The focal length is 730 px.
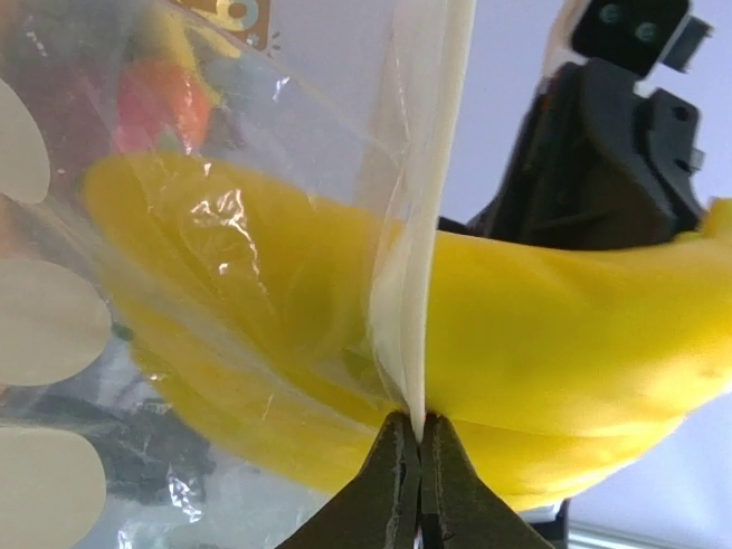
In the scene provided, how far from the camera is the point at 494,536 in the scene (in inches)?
3.16

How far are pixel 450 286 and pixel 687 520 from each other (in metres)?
1.251

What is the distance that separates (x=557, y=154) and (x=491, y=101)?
563mm

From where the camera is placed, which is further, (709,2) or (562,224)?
(709,2)

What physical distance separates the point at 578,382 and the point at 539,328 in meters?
0.015

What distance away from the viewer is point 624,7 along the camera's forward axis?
31.2 centimetres

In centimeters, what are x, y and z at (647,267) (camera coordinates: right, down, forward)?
(6.4, -0.1, 16.0)

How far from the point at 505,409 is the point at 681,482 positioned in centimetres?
116.1

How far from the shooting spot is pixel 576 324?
0.149 m

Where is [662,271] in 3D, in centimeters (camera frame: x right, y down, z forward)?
(6.7, -0.1, 15.9)

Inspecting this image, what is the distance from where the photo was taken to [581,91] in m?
0.286

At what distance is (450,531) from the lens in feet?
0.268

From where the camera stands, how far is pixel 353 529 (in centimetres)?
8.3

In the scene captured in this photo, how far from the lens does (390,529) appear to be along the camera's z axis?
0.083 meters

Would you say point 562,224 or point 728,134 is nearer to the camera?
point 562,224

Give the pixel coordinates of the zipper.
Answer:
[436,174]

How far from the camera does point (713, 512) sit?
46.80 inches
